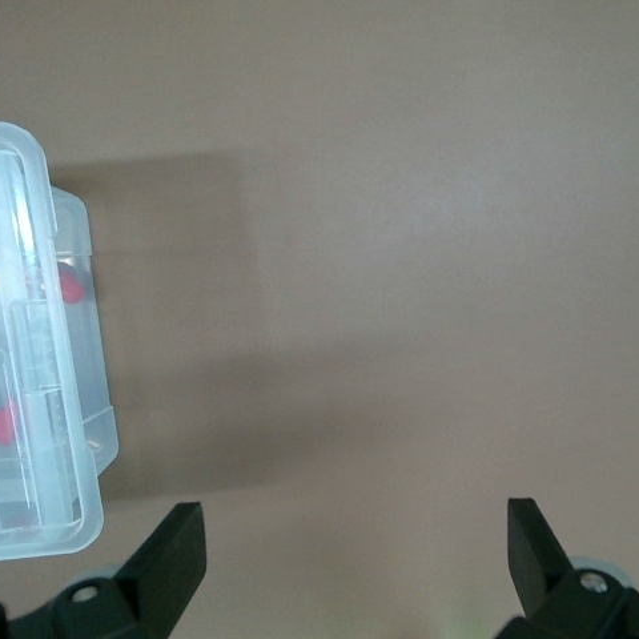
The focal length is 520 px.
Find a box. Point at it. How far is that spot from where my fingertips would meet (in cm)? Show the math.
Where the fingertips would meet: pixel (356, 509), depth ≈ 16.4 cm
Box: pixel (39, 439), depth ≈ 48.5 cm
Ahead = object depth − fingertip depth = 48.5 − 16.4 = 32.1 cm
Right of the fingertips ≈ -32.3 cm
Down from the fingertips ≈ 5.3 cm
Straight-line distance = √(ahead² + right² + down²) = √(32.1² + (-32.3)² + 5.3²) = 45.8 cm
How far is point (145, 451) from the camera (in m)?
0.652
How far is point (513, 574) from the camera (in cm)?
16.3
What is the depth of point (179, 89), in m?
0.606
